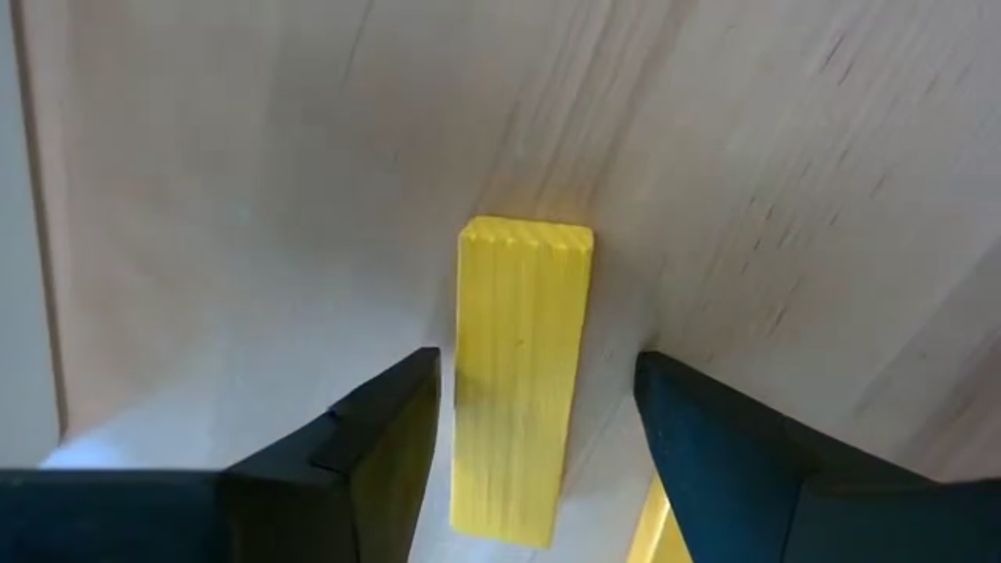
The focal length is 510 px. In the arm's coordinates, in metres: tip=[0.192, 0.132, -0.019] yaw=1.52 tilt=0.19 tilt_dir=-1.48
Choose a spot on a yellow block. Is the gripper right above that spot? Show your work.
Yellow block: at (523, 257)
Spot straight below the gripper: (551, 374)
Error right in the picture ≈ -0.004 m
Error up in the picture ≈ 0.031 m
Picture right, in the arm's axes = (cos(yaw), sin(yaw)) = (cos(1.52), sin(1.52)) = (0.051, 0.999)
Picture up, in the arm's axes = (-sin(yaw), cos(yaw)) = (-0.999, 0.051)
Move = error right × picture right + error up × picture up = -0.004 × (0.051, 0.999) + 0.031 × (-0.999, 0.051) = (-0.031, -0.002) m
Goal = tip + move = (0.192, 0.132) + (-0.031, -0.002) = (0.161, 0.130) m
Distance to move = √((-0.031)² + (-0.002)²) = 0.031 m
Lined up (within 0.02 m)? 0.031 ≥ 0.02, so no
